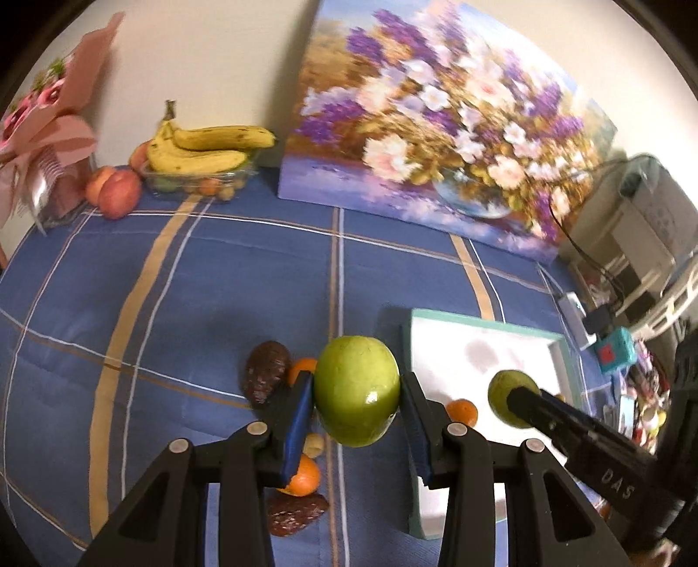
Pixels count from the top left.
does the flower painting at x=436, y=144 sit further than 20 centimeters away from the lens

Yes.

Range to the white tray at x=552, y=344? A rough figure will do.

35 centimeters or so.

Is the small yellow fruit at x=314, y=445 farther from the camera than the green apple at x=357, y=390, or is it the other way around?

The farther one is the small yellow fruit.

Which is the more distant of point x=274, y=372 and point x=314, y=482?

Probably point x=274, y=372.

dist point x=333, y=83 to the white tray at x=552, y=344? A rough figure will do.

I get 50 centimeters.

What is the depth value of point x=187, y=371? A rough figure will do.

Estimated at 21 centimeters.

